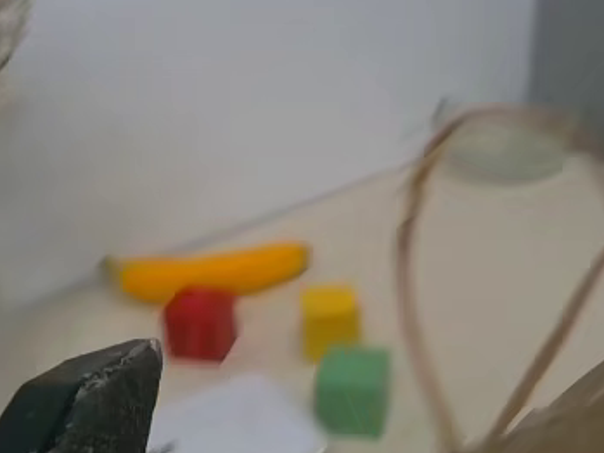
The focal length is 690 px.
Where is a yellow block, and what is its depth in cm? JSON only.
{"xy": [331, 308], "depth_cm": 48.0}
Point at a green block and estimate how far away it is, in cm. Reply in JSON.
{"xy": [353, 374], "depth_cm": 41.3}
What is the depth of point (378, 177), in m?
0.823
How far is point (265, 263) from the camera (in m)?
0.591
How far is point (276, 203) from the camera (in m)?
0.745
